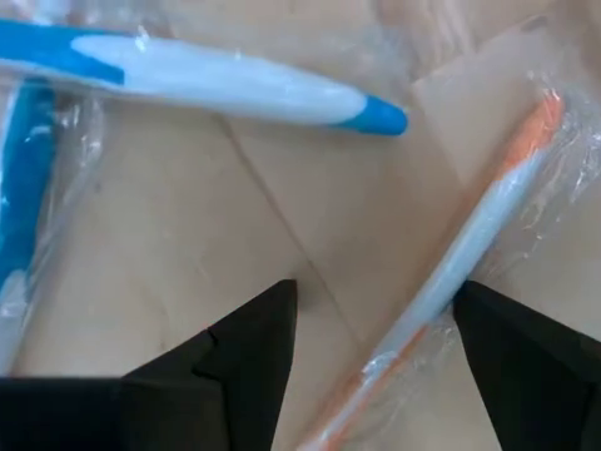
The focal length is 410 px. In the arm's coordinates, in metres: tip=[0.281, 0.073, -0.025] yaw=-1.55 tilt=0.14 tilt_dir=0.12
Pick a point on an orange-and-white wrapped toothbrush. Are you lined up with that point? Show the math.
Orange-and-white wrapped toothbrush: pixel (472, 256)
Going straight down, the gripper lands at: (379, 296)
Gap right in the image ≈ 0.019 m
Gap up in the image ≈ 0.016 m
Image right, in the arm's axes = (cos(yaw), sin(yaw)) = (cos(-1.55), sin(-1.55)) = (0.021, -1.000)
Image up, in the arm's axes = (-sin(yaw), cos(yaw)) = (1.000, 0.021)
Move = gap right · image right + gap up · image up = 0.019 · (0.021, -1.000) + 0.016 · (1.000, 0.021) = (0.016, -0.019) m
Target = tip + move = (0.281, 0.073) + (0.016, -0.019) = (0.297, 0.054) m
Length of the move = √(0.016² + (-0.019)²) = 0.025 m
Lined up (within 0.02 m)? 0.025 ≥ 0.02, so no
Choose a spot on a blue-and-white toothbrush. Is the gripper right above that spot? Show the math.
Blue-and-white toothbrush: pixel (190, 69)
Going straight down, the gripper lands at: (379, 296)
Gap right in the image ≈ -0.038 m
Gap up in the image ≈ 0.054 m
Image right, in the arm's axes = (cos(yaw), sin(yaw)) = (cos(-1.55), sin(-1.55)) = (0.021, -1.000)
Image up, in the arm's axes = (-sin(yaw), cos(yaw)) = (1.000, 0.021)
Move = gap right · image right + gap up · image up = -0.038 · (0.021, -1.000) + 0.054 · (1.000, 0.021) = (0.053, 0.039) m
Target = tip + move = (0.281, 0.073) + (0.053, 0.039) = (0.334, 0.112) m
Length of the move = √(0.053² + 0.039²) = 0.066 m
Lined up (within 0.02 m)? 0.066 ≥ 0.02, so no
